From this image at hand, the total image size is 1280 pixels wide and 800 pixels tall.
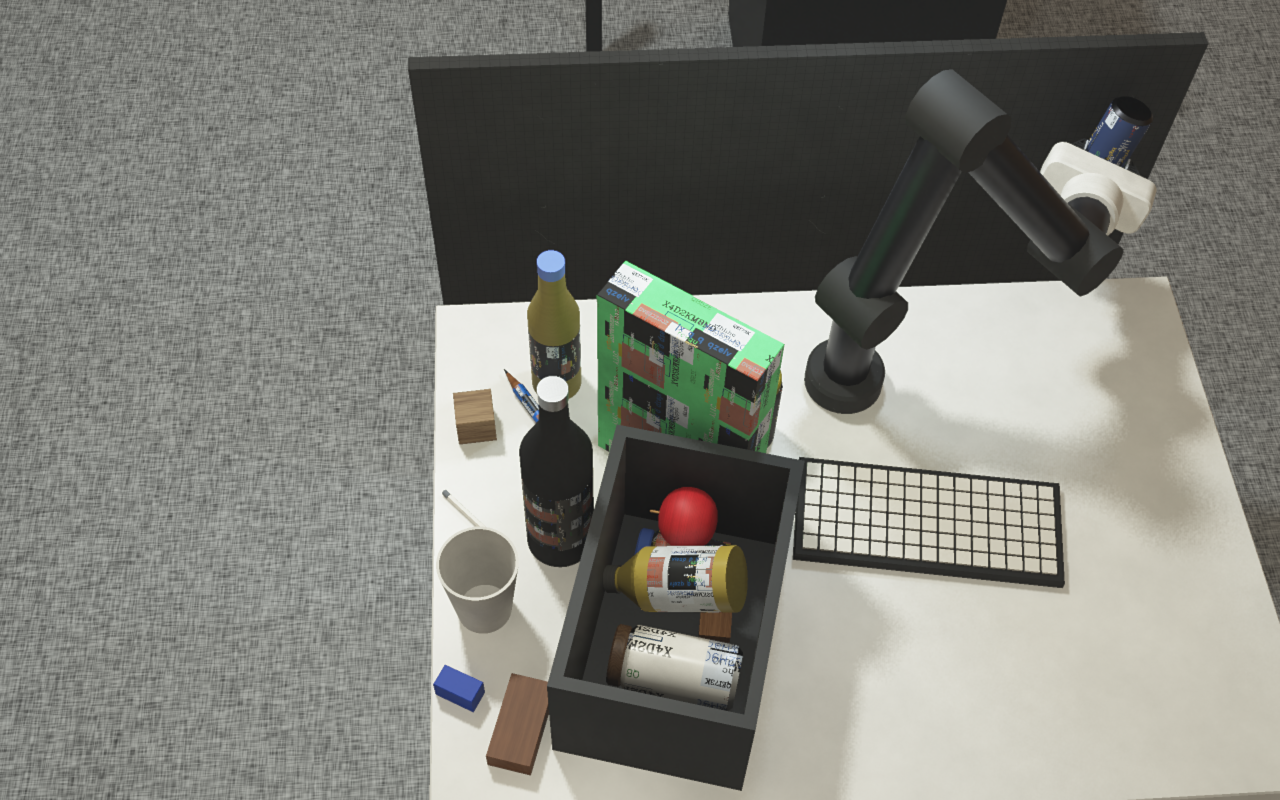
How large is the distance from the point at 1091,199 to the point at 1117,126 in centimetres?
12.8

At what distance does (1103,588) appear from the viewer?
1.67 m

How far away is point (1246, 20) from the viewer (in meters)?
3.21

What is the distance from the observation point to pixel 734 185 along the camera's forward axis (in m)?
1.95

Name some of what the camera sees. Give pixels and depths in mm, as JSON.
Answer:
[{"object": "bottle", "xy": [554, 326], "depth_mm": 1673}, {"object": "block", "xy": [459, 688], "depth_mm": 1562}]

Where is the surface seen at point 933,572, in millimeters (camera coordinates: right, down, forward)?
(327, 192, 1671)

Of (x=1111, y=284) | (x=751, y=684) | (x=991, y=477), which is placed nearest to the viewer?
(x=751, y=684)

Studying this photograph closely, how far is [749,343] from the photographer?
4.882 ft

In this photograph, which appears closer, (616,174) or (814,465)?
(814,465)

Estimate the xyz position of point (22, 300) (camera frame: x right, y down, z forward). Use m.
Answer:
(-1.127, -0.182, 2.738)

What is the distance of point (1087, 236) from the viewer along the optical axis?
1665 mm

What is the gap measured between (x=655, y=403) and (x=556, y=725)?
0.35 meters

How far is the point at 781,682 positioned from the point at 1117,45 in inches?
33.75

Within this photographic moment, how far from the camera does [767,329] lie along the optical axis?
73.22 inches

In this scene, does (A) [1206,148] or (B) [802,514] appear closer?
(B) [802,514]

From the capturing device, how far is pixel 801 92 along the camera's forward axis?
181.8 cm

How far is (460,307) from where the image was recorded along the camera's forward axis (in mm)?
1870

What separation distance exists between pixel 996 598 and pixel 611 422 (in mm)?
471
